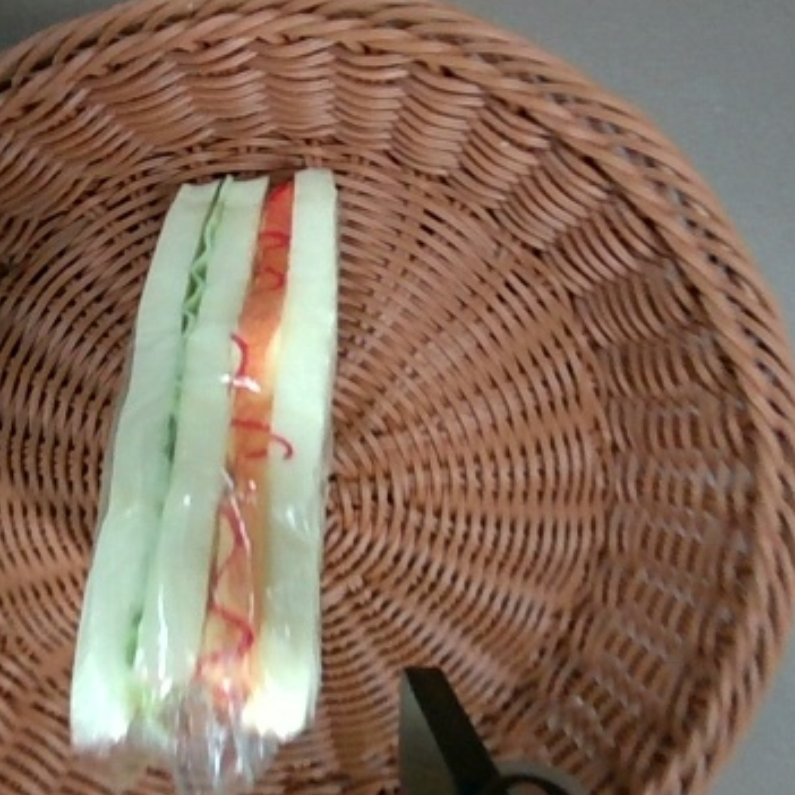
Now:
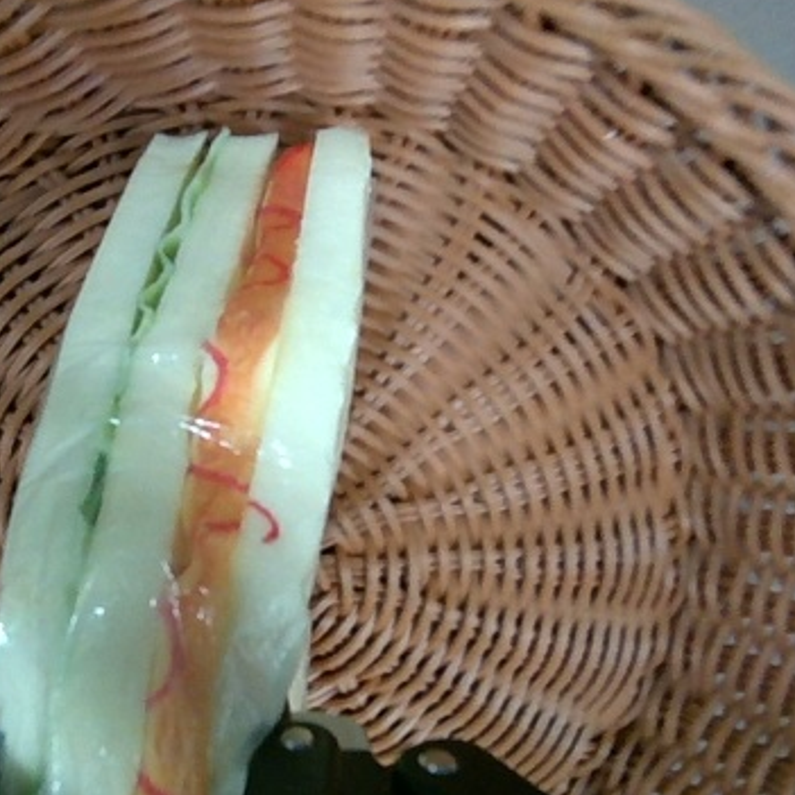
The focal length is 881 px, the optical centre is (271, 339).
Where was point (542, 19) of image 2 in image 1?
[442, 69]
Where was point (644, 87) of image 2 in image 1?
[520, 110]
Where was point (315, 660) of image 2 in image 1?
[329, 566]
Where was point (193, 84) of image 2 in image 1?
[197, 132]
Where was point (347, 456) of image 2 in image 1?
[338, 402]
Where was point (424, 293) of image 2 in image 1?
[385, 273]
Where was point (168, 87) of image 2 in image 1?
[178, 135]
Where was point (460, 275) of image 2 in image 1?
[411, 257]
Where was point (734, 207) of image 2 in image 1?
[599, 189]
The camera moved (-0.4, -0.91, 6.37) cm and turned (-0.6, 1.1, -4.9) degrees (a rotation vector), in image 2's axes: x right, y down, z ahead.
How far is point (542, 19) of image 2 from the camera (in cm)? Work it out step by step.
Match in image 1: (442, 69)
Lens distortion: small
With the camera's turn undone = (442, 69) rotated by (0.6, -1.1, 4.9) degrees = (448, 75)
Parallax in x = 448 − 542 = -94 px
Pixels from centre = 448 − 271 = 177 px
Depth = (focal length × move right − pixels from centre × move ahead) ÷ parallax = (881 × (-0.4) − 177 × 6.37) ÷ (-94) = (-352.4 − 1127.49) ÷ (-94) = -1479.89 ÷ (-94) = 15.7 cm
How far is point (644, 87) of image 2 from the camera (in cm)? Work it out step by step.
Match in image 1: (520, 110)
Lens distortion: small
With the camera's turn undone = (520, 110) rotated by (0.6, -1.1, 4.9) degrees = (521, 123)
Parallax in x = 521 − 644 = -123 px
Pixels from centre = 521 − 271 = 250 px
Depth = (focal length × move right − pixels from centre × move ahead) ÷ parallax = (881 × (-0.4) − 250 × 6.37) ÷ (-123) = (-352.4 − 1592.5) ÷ (-123) = -1944.9 ÷ (-123) = 15.8 cm
